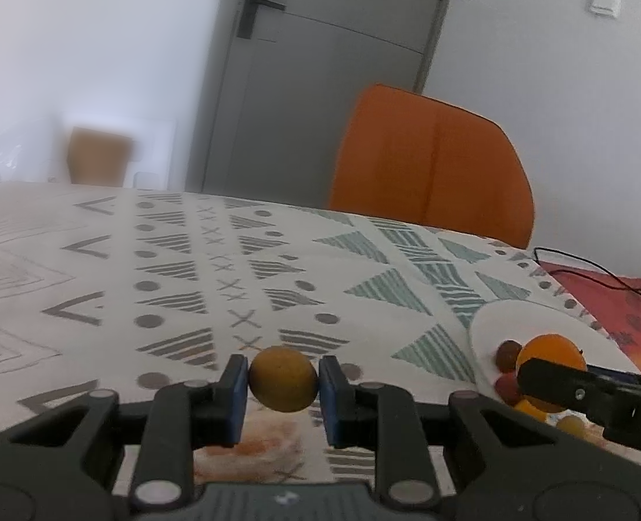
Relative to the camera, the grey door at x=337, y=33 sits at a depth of 152.0 cm.
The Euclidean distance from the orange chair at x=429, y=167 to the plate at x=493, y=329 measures 56.9 cm.
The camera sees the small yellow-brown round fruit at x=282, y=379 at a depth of 13.6 cm.
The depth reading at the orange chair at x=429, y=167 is 83.7 cm.
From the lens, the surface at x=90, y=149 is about 142.1 cm away.
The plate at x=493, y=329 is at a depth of 32.9 cm.
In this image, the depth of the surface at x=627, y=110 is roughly 84.0 cm.
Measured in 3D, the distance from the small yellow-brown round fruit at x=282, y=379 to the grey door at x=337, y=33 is 166.6 cm.
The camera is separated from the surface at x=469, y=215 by 86.8 cm.
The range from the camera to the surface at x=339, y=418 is 10.0 cm.
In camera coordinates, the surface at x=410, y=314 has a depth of 36.1 cm.
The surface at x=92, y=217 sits 36.6 cm from the camera.
